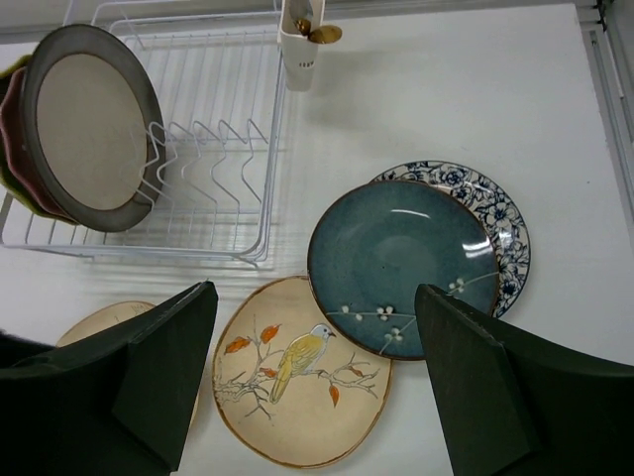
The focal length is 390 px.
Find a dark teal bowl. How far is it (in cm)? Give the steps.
Position in the image: (392, 237)
Endpoints: (326, 317), (473, 215)
Size in the image = sqrt((473 - 326)^2 + (317 - 215)^2) = 179 px
Physical size ≈ 21.1 cm
Distance = focal length * physical size / size in the image = 390 * 21.1 / 179 = 46.0 cm
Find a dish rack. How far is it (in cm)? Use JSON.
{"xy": [219, 83], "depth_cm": 59.9}
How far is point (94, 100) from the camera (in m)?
0.432
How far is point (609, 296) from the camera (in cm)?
43.4
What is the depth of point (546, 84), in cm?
53.1
